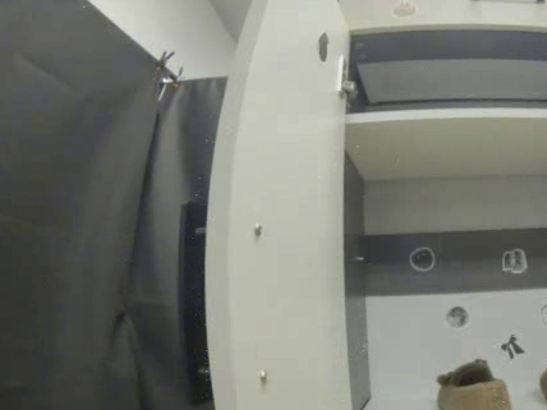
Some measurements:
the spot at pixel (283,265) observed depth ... 30.1 cm.
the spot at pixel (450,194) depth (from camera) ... 66.1 cm.
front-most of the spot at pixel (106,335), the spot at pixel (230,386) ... The spot at pixel (230,386).
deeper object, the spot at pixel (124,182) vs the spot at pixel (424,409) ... The spot at pixel (124,182).
